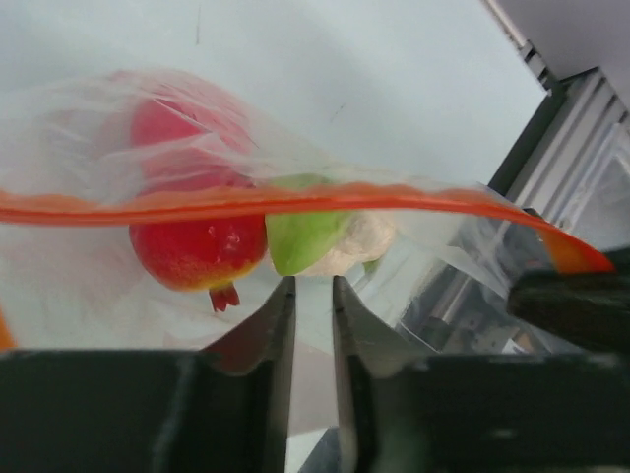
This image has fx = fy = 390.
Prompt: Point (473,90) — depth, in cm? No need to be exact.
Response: Point (473,90) sits about 41 cm away.

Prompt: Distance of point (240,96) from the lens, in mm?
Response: It's roughly 316 mm from the lens.

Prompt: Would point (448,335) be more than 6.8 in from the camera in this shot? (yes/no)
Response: Yes

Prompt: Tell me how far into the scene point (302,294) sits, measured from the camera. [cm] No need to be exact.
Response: Estimated at 34 cm.

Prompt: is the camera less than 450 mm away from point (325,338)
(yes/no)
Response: Yes

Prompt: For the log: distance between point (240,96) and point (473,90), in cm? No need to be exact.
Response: It comes to 25 cm.

